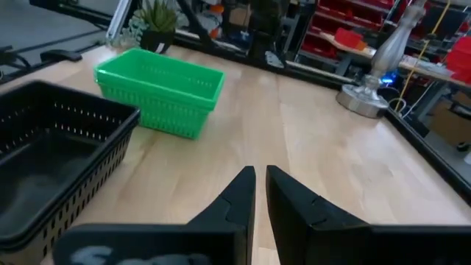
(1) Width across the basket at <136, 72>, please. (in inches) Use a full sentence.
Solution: The width of the basket at <136, 72> is 6 in.
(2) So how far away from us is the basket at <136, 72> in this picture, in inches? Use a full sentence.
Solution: In this image, the depth of the basket at <136, 72> is roughly 15 in.
